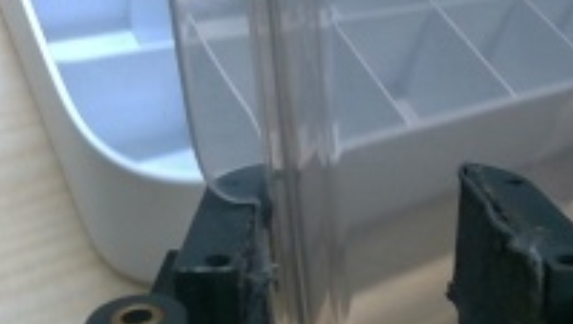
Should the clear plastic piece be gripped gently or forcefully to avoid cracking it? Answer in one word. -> Gently
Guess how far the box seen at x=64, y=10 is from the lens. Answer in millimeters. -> about 302 millimeters
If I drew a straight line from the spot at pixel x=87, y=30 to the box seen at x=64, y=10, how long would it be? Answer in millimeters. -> about 15 millimeters
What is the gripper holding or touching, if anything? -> A clear plastic item
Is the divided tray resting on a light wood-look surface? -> Yes, it is.
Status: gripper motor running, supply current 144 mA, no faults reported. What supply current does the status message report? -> 144 mA
